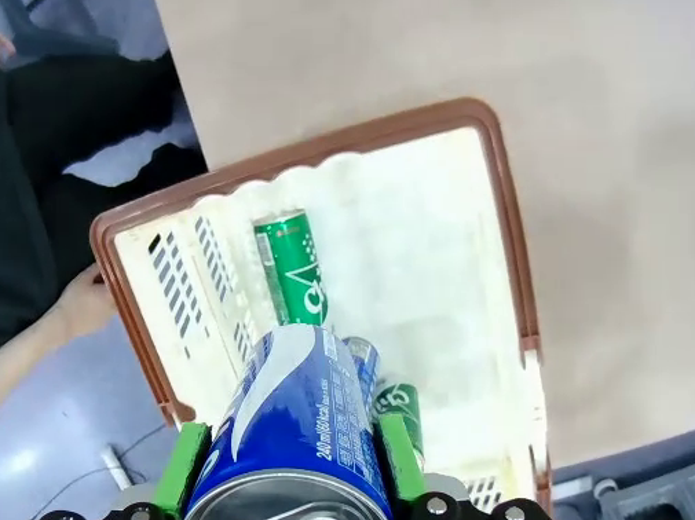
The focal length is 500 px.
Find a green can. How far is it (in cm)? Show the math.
Location: (292, 266)
Endpoints: (267, 278), (318, 266)
Size in the image = √((318 - 267)² + (278 - 266)²) = 52 px
Real size ≈ 4.7 cm
Distance from the camera = focal length × real size / size in the image = 500 × 4.7 / 52 = 45.2 cm
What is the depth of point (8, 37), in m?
0.938
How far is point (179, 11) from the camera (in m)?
0.427
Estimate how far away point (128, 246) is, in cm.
32.2
